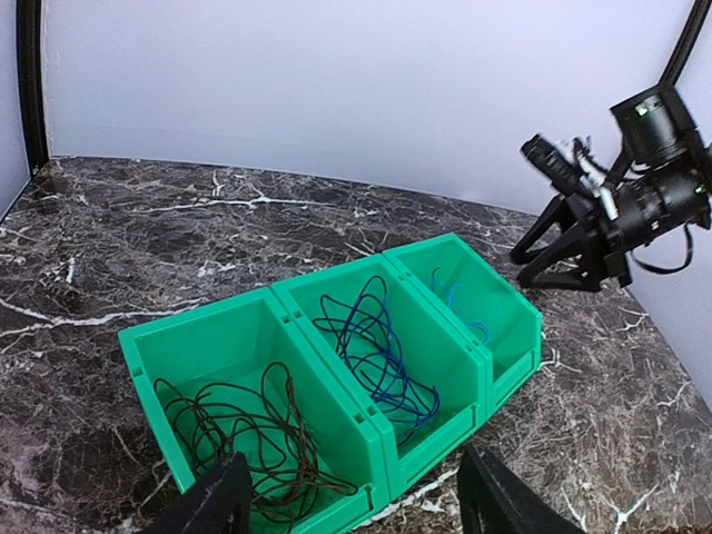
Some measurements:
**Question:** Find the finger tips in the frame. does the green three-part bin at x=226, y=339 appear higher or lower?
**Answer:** The green three-part bin at x=226, y=339 is higher in the frame.

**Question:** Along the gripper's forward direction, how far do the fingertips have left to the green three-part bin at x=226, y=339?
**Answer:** About 6.7 inches along the axis.

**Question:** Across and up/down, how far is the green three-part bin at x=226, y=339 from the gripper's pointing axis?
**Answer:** The gripper should go 3.8 inches to the left and 3.0 inches down.

